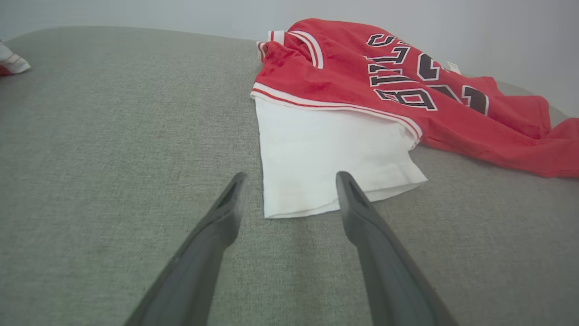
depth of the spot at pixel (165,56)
25.5 cm.
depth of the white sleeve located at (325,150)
17.6 cm.
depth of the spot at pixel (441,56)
60.2 cm.
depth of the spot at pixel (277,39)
28.9 cm.
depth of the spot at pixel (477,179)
19.9 cm.
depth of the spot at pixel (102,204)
13.0 cm.
